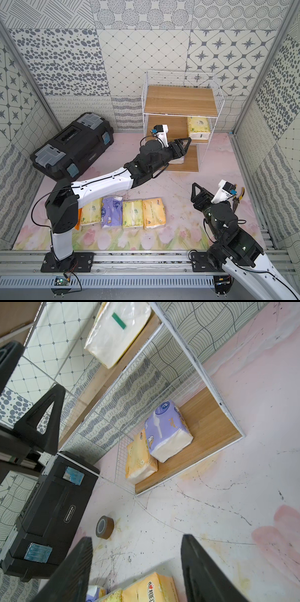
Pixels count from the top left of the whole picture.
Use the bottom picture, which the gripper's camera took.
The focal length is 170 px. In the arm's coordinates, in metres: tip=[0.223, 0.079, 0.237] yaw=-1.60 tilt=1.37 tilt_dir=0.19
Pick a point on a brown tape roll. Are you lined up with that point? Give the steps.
Brown tape roll: pixel (105, 526)
Going straight down, the gripper lands at: (272, 596)
Gap right in the image ≈ -0.333 m
Gap up in the image ≈ 0.170 m
Image right, in the arm's axes = (cos(yaw), sin(yaw)) = (cos(-1.60), sin(-1.60)) = (-0.029, -1.000)
Image up, in the arm's axes = (-sin(yaw), cos(yaw)) = (1.000, -0.029)
Move = gap right × image right + gap up × image up = -0.333 × (-0.029, -1.000) + 0.170 × (1.000, -0.029) = (0.180, 0.328) m
New position = tip + move = (0.223, 0.079) + (0.180, 0.328) = (0.403, 0.407) m
Distance to move = √(0.180² + 0.328²) = 0.374 m
Lined up (within 0.02 m)? 0.374 ≥ 0.02, so no
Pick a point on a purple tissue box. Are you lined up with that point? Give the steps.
Purple tissue box: pixel (167, 432)
Going straight down, the gripper lands at: (272, 596)
Gap right in the image ≈ -0.050 m
Gap up in the image ≈ 0.272 m
Image right, in the arm's axes = (cos(yaw), sin(yaw)) = (cos(-1.60), sin(-1.60)) = (-0.029, -1.000)
Image up, in the arm's axes = (-sin(yaw), cos(yaw)) = (1.000, -0.029)
Move = gap right × image right + gap up × image up = -0.050 × (-0.029, -1.000) + 0.272 × (1.000, -0.029) = (0.273, 0.042) m
New position = tip + move = (0.223, 0.079) + (0.273, 0.042) = (0.496, 0.121) m
Distance to move = √(0.273² + 0.042²) = 0.276 m
Lined up (within 0.02 m)? 0.276 ≥ 0.02, so no
